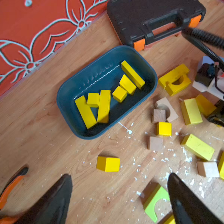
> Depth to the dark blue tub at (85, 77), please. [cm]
35.6
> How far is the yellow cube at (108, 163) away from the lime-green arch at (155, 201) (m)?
0.124
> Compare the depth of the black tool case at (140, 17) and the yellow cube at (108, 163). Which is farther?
black tool case
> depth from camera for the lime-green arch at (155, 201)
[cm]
26.5
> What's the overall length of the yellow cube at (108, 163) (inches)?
2.3
